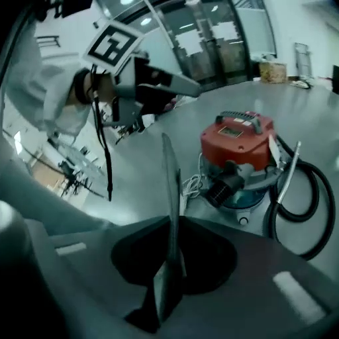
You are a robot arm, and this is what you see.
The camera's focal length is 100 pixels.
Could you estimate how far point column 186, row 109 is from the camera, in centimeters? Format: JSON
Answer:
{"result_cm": 177.2}
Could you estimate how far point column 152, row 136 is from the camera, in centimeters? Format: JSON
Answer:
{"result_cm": 167.2}
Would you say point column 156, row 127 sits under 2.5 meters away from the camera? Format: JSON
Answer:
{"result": true}
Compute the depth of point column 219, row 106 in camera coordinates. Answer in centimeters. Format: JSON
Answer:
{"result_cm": 128.3}
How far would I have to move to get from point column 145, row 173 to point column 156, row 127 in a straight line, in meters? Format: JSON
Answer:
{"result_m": 1.138}
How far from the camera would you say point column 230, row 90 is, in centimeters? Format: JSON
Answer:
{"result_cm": 155.0}
